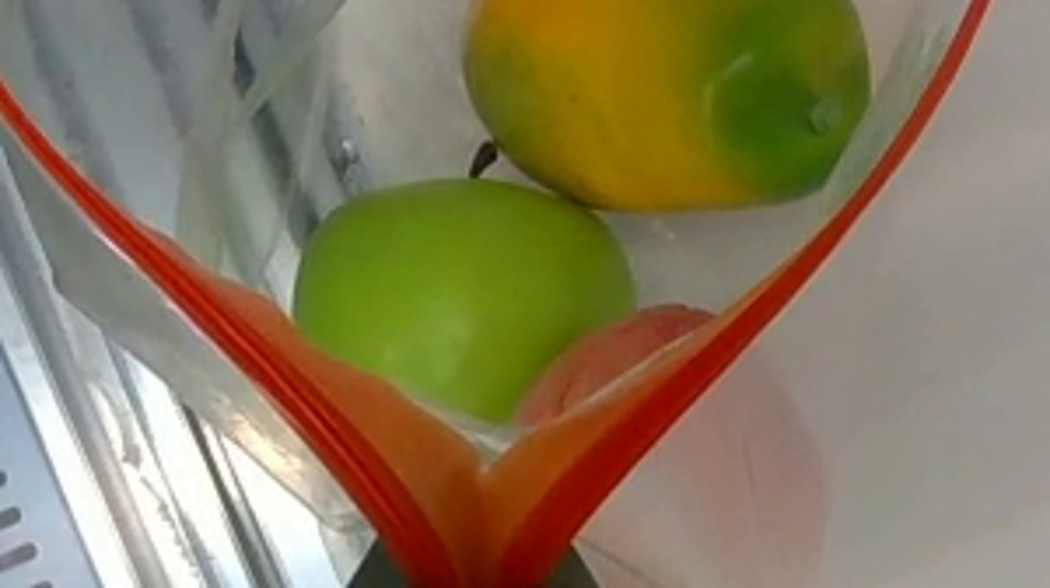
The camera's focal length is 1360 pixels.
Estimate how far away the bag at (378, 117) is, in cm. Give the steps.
Actual size ≈ 26.9 cm
Opposite edges: (1, 117), (925, 117)
Apparent size = 925 − 1 = 924 px
Distance = focal length × actual size / apparent size = 1360 × 26.9 / 924 = 39.6 cm
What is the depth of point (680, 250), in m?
0.38
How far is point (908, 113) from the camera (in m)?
0.38
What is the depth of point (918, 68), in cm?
38.2
